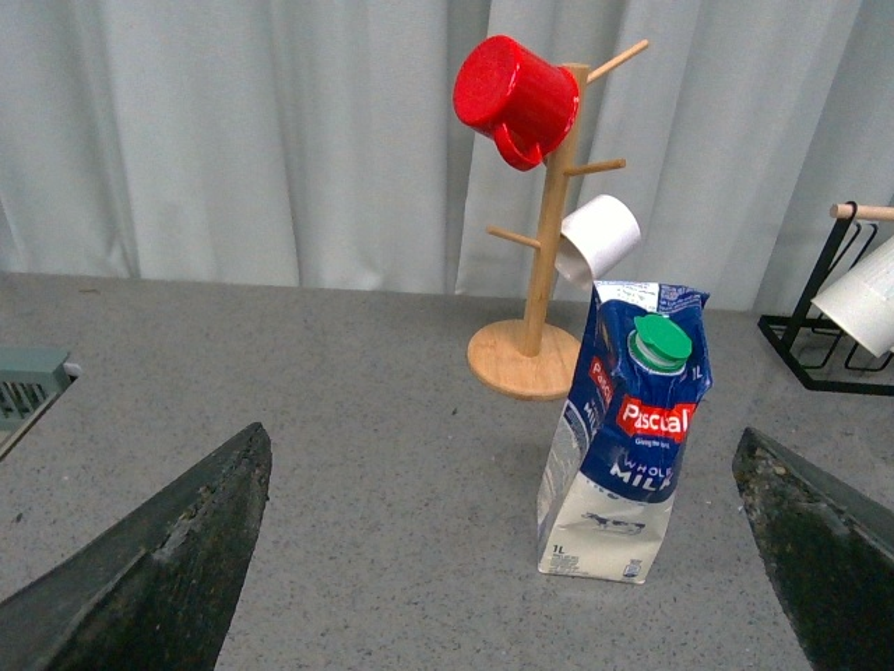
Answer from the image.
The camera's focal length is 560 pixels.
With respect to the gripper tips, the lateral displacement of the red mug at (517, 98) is 40 mm right.
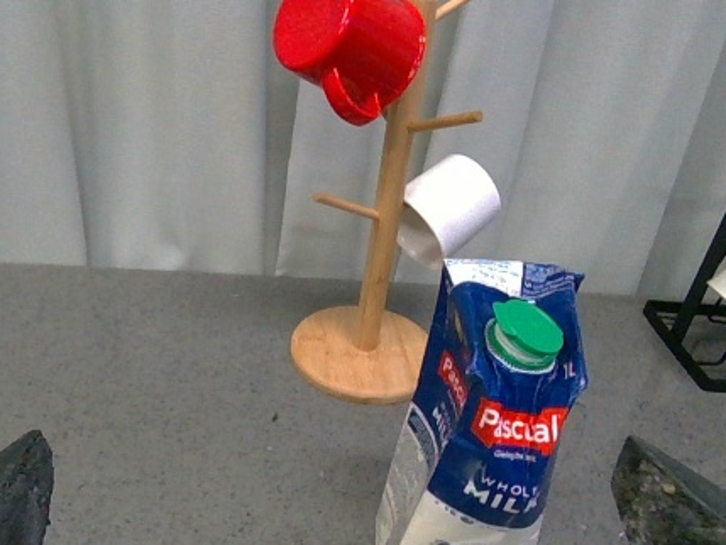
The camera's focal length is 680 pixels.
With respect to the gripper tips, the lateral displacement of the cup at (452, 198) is 133 mm right.
